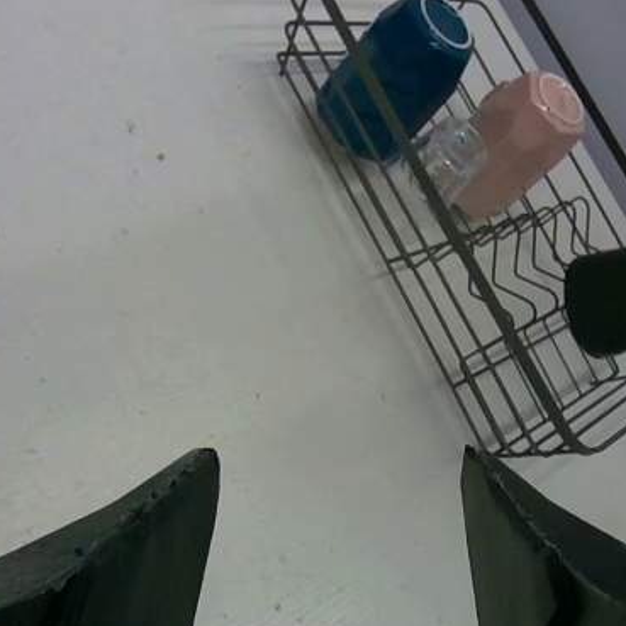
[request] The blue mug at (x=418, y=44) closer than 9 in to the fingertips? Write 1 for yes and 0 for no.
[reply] 0
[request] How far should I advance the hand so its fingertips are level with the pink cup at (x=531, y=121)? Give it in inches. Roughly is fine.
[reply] 16 in
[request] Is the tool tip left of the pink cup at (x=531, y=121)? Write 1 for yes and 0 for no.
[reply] 1
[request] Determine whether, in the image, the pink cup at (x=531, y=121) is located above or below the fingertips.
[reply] above
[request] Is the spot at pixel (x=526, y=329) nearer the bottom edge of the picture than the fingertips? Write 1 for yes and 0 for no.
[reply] 0
